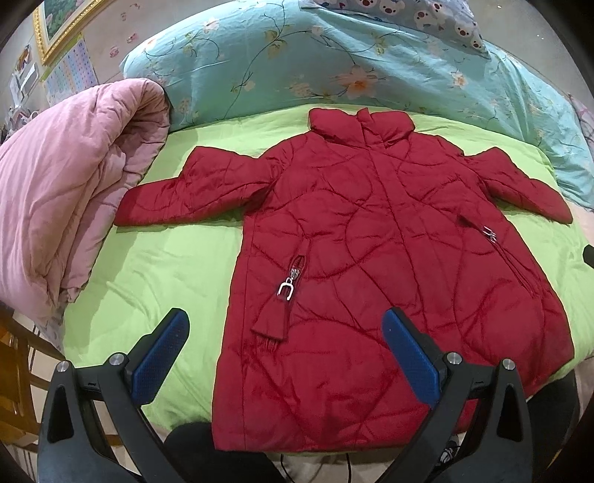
(1) Please report the distance between the lens and the spot at pixel column 381, row 406. In inches, please.
Solution: 7.0 inches
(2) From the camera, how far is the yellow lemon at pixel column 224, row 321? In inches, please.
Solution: no yellow lemon in view
(3) Distance, the spot at pixel column 192, row 227 to the spot at pixel column 134, row 134? In inches, please.
Solution: 16.6 inches
(4) Is the spot at pixel column 118, row 130 set back farther from the camera than the red quilted puffer coat at pixel column 371, row 268?
Solution: yes
